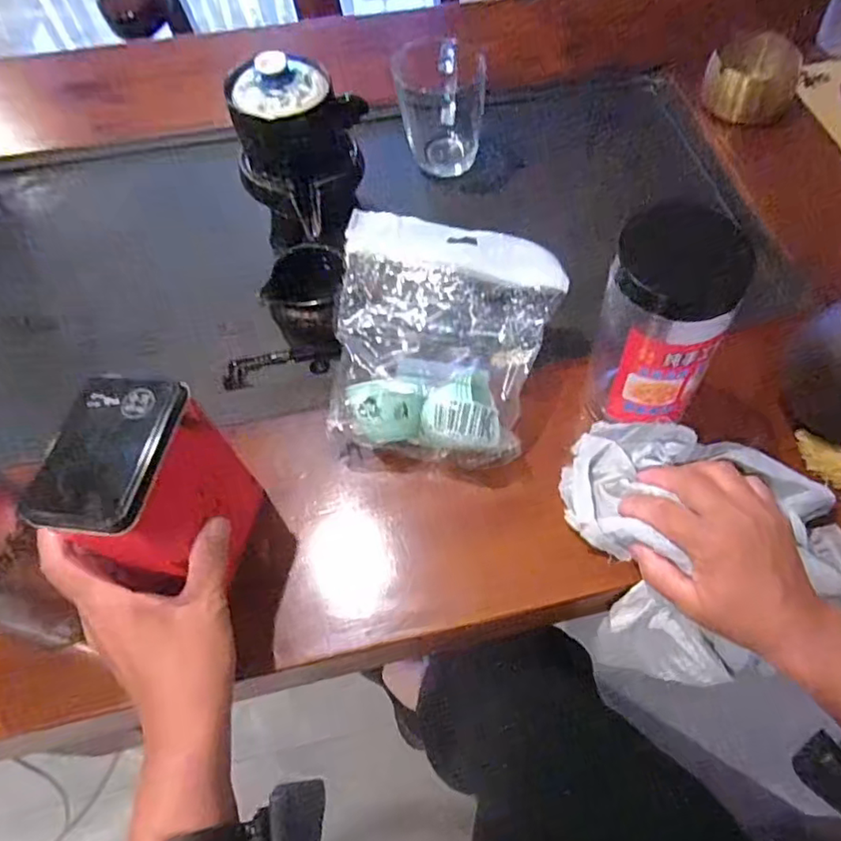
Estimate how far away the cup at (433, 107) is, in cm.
62.1
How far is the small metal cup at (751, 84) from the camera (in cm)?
66.9
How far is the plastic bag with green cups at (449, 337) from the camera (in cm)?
46.9
